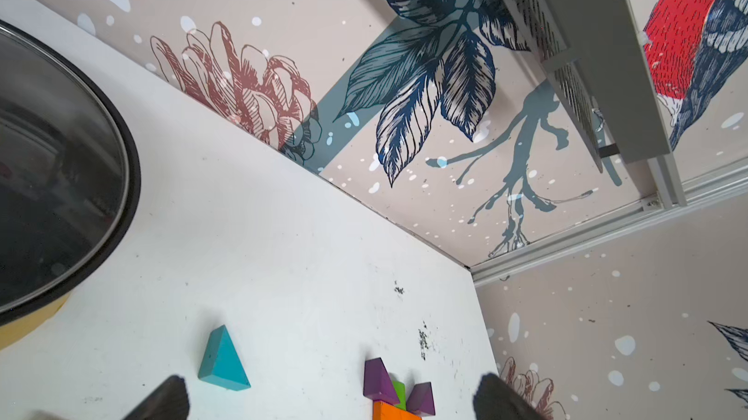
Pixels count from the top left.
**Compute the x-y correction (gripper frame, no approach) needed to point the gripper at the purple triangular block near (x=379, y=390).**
Right 63 mm and down 276 mm.

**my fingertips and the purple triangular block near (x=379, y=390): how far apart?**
343 mm.

